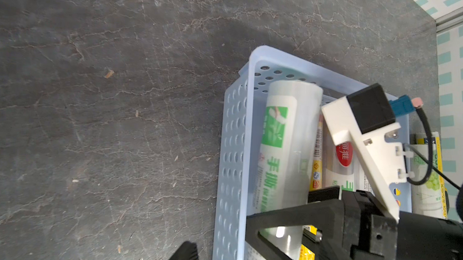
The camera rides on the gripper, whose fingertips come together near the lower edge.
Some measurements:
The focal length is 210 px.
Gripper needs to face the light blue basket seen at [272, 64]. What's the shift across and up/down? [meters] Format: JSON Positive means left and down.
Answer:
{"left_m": -0.016, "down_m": -0.059}
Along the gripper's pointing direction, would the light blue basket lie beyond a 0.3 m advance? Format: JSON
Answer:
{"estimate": false}
